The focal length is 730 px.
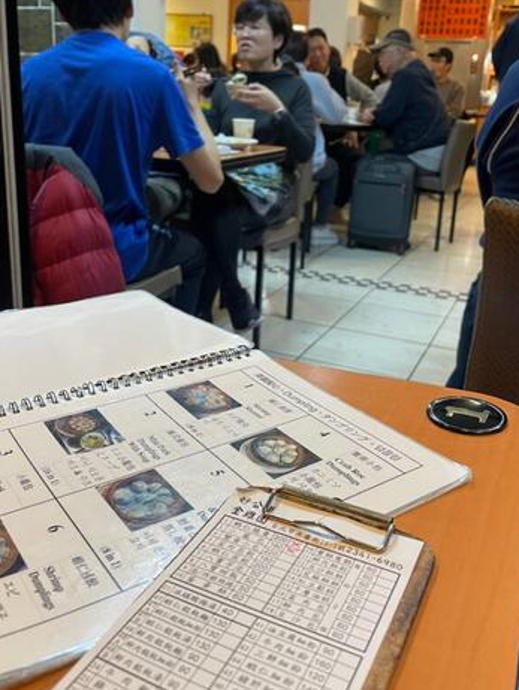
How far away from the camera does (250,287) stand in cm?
357

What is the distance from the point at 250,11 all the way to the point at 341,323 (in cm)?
135

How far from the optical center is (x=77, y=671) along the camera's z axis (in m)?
0.36

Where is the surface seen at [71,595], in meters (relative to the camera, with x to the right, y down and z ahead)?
(-0.10, 0.14, 0.41)

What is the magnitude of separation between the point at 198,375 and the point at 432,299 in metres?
3.04

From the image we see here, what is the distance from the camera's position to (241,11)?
2973 mm

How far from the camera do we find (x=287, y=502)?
1.61 feet

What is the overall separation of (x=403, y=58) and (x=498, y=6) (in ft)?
20.3

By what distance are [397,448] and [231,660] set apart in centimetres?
26

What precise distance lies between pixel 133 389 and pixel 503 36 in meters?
4.14

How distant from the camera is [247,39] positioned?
3.04m

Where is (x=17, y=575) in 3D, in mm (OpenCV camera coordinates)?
(-138, 131, 419)

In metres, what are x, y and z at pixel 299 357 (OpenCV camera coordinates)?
(0.15, 0.05, 2.76)

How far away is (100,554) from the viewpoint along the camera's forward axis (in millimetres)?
440

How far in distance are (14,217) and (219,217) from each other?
133 centimetres

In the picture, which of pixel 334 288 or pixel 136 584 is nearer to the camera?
pixel 136 584

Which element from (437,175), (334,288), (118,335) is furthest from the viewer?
(437,175)

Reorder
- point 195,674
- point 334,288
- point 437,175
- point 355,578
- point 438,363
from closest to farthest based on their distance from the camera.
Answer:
1. point 195,674
2. point 355,578
3. point 438,363
4. point 334,288
5. point 437,175

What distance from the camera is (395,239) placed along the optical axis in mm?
4389

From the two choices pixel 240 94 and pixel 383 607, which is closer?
pixel 383 607

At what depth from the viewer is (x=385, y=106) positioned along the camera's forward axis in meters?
4.35

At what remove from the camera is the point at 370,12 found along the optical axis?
1034 centimetres

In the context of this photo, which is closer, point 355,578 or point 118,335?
point 355,578
